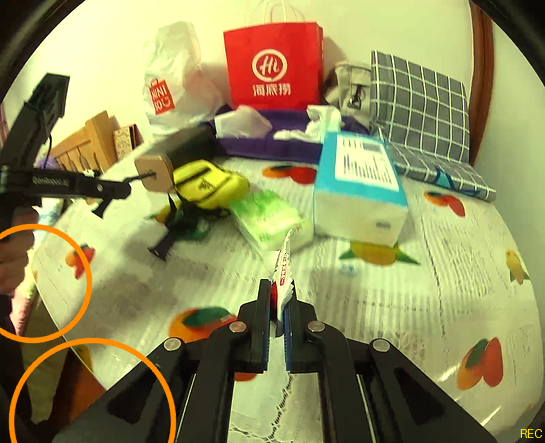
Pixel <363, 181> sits 7.0 inches from the camera.
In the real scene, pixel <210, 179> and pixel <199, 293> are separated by 6.1 inches, point to point.
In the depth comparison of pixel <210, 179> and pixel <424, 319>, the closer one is pixel <424, 319>.
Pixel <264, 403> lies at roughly 4.2 inches from the camera.
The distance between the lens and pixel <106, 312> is 5.9 inches.
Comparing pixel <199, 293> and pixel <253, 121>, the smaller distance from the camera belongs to pixel <199, 293>.
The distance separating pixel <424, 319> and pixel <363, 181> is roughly 5.4 inches.
